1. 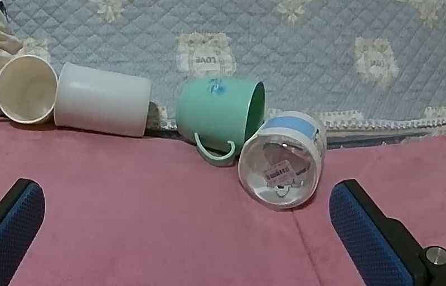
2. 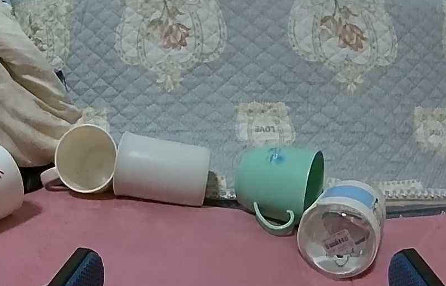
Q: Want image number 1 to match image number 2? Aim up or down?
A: up
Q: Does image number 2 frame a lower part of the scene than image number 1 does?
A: no
